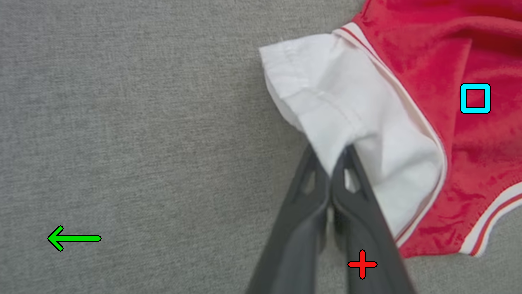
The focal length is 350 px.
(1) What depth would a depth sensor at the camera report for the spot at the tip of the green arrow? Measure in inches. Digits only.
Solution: 6.5
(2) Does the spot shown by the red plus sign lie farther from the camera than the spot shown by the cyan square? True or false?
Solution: False
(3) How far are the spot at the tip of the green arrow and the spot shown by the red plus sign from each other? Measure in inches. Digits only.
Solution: 5.9
